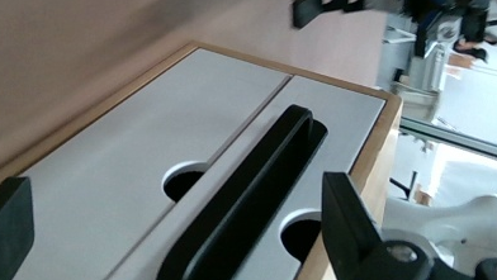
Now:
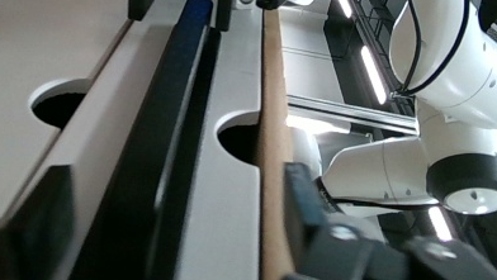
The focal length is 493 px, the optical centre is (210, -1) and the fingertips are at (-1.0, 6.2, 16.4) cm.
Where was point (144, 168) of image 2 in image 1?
[186, 249]
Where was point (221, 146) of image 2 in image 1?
[280, 239]
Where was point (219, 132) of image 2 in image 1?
[287, 225]
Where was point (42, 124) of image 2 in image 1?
[166, 199]
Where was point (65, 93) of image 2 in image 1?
[193, 171]
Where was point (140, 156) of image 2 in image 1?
[188, 240]
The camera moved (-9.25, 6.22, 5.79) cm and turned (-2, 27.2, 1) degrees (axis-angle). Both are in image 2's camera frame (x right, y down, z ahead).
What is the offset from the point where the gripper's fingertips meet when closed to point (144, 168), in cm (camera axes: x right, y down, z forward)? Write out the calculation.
Match in image 1: (186, 249)
Lens distortion: small
Without the rotation = (186, 249) rotated by (2, -27.2, -1) degrees = (-66, 265)
Shift in x = -66 - 144 = -210 px
Pixels from centre = -66 - 210 = -276 px
Depth = (focal length * move right - pixels from centre * move ahead) / shift = (493 * (-9.25) - (-276) * 5.79) / (-210) = (-4560.25 - (-1598.04)) / (-210) = -2962.21 / (-210) = 14.1 cm
Right of the camera = (x - centre x) * depth / focal length = (144 - 210) * 14.1 / 493 = -1.9 cm
Down from the camera = (y - centre y) * depth / focal length = (168 - (-1)) * 14.1 / 493 = 4.8 cm
Offset = (right, down, depth) - fingertips = (-1.9, 4.8, 14.1) - (-1.0, 6.2, 16.4) = (-0.9, -1.4, -2.3) cm
Is that point where the fingertips would close? maybe
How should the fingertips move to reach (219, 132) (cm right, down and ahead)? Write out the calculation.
Match in image 1: (287, 225)
Lens distortion: small
Without the rotation = (287, 225) rotated by (2, -27.2, -1) degrees = (51, 213)
Shift in x = 51 - 219 = -168 px
Pixels from centre = 51 - 210 = -159 px
Depth = (focal length * move right - pixels from centre * move ahead) / shift = (493 * (-9.25) - (-159) * 5.79) / (-168) = (-4560.25 - (-920.61)) / (-168) = -3639.64 / (-168) = 21.7 cm
Right of the camera = (x - centre x) * depth / focal length = (219 - 210) * 21.7 / 493 = 0.4 cm
Down from the camera = (y - centre y) * depth / focal length = (132 - (-1)) * 21.7 / 493 = 5.9 cm
Offset = (right, down, depth) - fingertips = (0.4, 5.9, 21.7) - (-1.0, 6.2, 16.4) = (1.4, -0.3, 5.3) cm
Is that point where the fingertips would close? no
